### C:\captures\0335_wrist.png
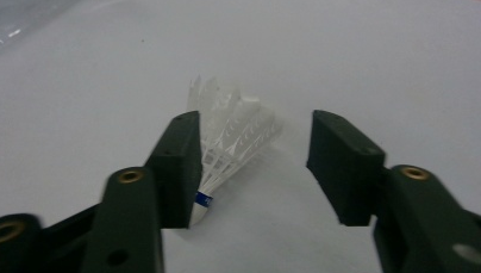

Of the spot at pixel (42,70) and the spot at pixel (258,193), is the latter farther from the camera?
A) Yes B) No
B
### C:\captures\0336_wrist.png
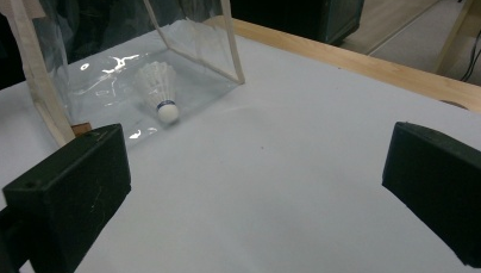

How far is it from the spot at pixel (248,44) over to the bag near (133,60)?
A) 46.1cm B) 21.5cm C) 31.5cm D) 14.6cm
B
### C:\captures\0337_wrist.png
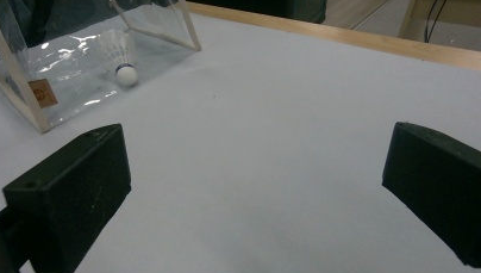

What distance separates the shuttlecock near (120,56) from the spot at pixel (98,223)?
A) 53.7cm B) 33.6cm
B
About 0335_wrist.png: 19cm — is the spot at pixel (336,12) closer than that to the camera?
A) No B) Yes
A
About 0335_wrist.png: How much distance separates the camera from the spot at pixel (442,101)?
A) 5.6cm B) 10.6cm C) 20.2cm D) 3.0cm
C
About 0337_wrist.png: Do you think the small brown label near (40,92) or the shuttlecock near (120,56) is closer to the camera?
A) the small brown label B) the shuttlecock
A
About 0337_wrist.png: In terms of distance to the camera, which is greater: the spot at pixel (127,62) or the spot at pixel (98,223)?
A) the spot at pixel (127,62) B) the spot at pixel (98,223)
A
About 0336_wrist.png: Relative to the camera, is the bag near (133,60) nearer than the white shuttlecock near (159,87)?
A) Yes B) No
B
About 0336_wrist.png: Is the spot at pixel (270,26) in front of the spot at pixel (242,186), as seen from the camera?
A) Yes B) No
B
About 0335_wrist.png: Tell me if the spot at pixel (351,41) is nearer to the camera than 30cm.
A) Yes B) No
A
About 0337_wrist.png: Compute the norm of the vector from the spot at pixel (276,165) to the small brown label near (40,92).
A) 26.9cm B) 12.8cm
A
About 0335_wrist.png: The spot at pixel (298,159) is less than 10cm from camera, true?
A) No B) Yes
A
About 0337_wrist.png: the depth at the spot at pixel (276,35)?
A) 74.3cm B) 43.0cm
B
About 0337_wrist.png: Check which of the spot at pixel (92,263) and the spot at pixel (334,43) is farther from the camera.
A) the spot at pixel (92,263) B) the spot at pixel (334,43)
B
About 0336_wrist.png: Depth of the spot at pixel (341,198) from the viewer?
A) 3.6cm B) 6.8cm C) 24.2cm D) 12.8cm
C
